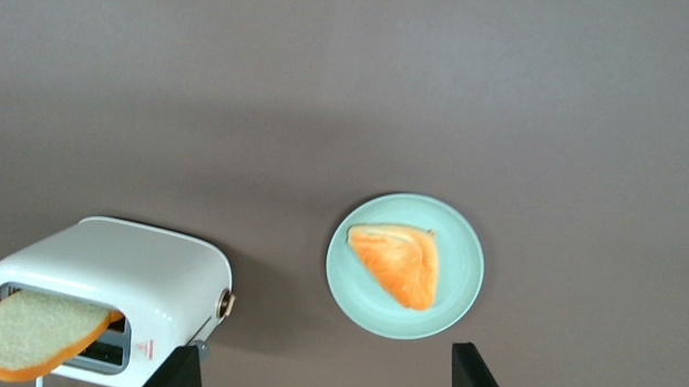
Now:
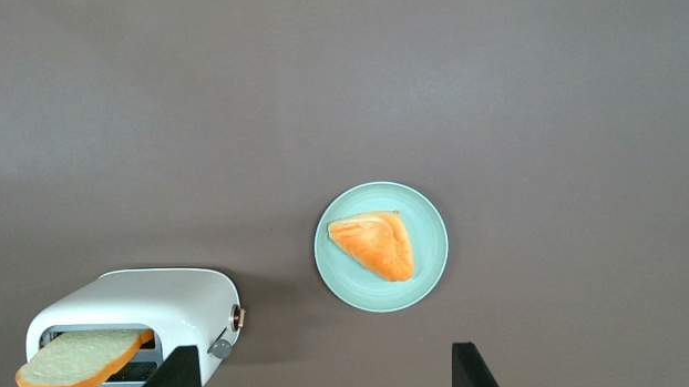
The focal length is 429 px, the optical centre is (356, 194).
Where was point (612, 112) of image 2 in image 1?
out of view
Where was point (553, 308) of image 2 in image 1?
[575, 377]
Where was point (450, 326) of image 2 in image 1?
hidden
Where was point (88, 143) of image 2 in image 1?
[93, 64]
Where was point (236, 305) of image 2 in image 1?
[227, 290]
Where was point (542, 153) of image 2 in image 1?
[623, 208]
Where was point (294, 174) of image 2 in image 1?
[324, 159]
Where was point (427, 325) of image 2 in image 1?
[430, 358]
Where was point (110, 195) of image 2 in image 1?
[109, 131]
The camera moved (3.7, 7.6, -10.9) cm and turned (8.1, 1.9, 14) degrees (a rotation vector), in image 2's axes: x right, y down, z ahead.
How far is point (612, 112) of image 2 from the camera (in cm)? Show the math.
In image 1: out of view, so can't triangulate
Depth by eye ≈ 63.7 cm
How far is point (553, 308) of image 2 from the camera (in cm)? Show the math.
In image 1: (575, 377)
Lens distortion: small
Without the rotation = (575, 377) rotated by (-8.1, -1.9, -14) degrees = (617, 387)
Disparity in y = 387 - 308 = 79 px
Pixels from centre = 387 - 194 = 193 px
Depth = (focal length * move down - pixels from centre * move ahead) / disparity = (429 * 7.6 - 193 * (-10.9)) / 79 = (3260.4 - (-2103.7)) / 79 = 5364.1 / 79 = 67.9 cm
